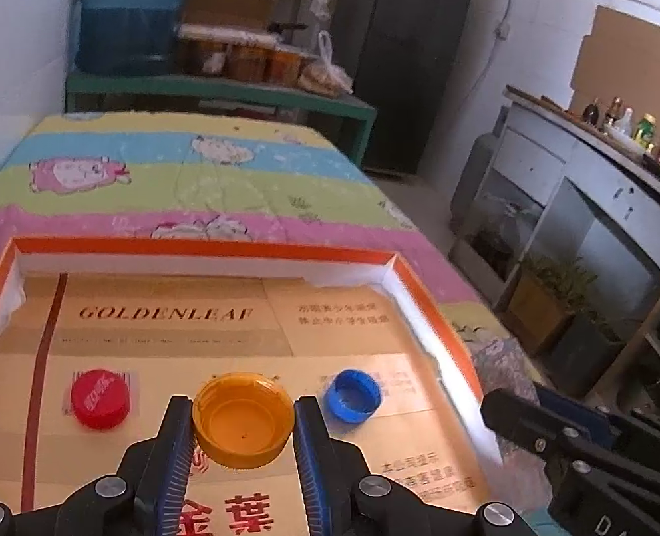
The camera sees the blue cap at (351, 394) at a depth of 23.6 cm.
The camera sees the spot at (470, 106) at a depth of 213.7 cm.
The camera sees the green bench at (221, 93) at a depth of 92.4 cm.
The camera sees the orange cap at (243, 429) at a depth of 11.4 cm.
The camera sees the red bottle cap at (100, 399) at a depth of 16.5 cm.
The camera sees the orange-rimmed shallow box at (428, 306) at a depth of 30.7 cm.
